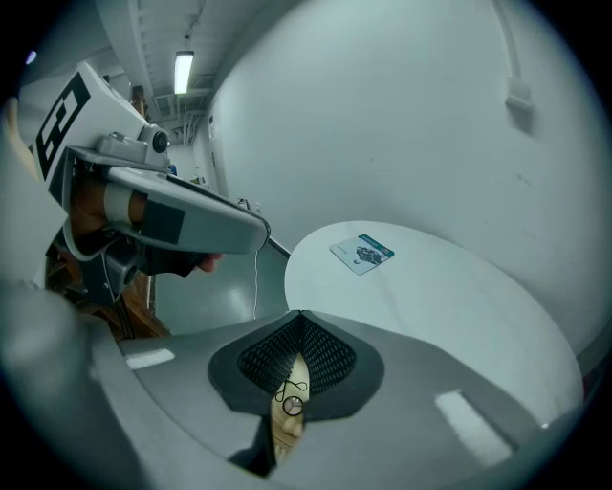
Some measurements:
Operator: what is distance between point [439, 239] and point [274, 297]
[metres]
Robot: about 1.110 m
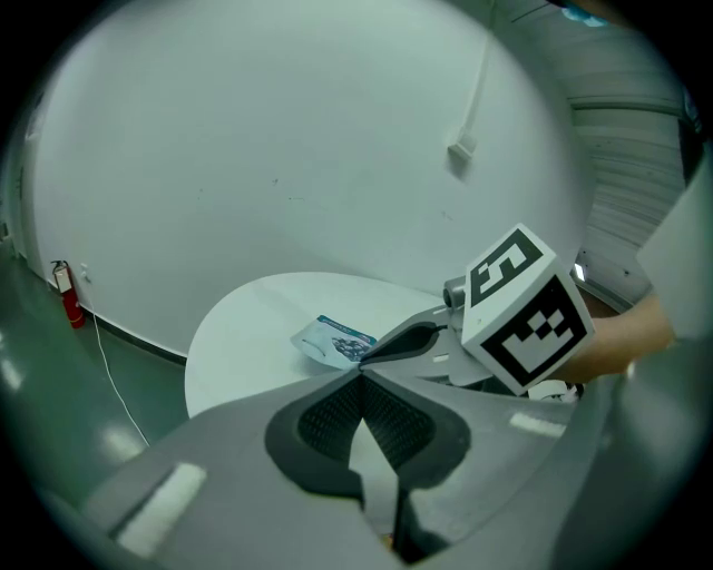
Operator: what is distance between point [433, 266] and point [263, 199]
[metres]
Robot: about 0.638 m
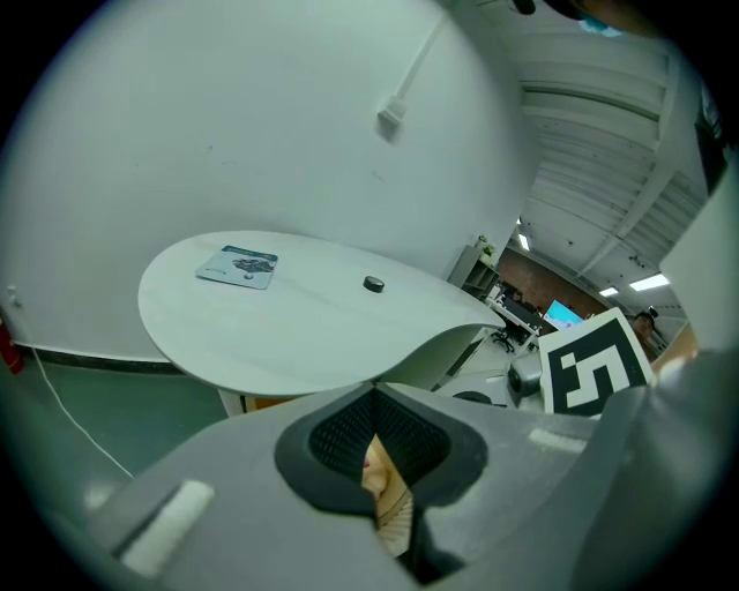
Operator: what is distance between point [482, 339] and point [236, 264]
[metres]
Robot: about 1.936 m
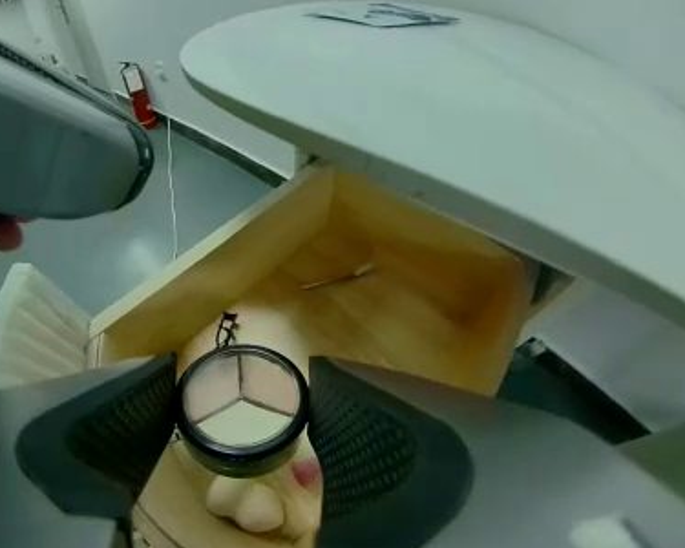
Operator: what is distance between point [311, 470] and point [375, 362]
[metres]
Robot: about 0.108 m
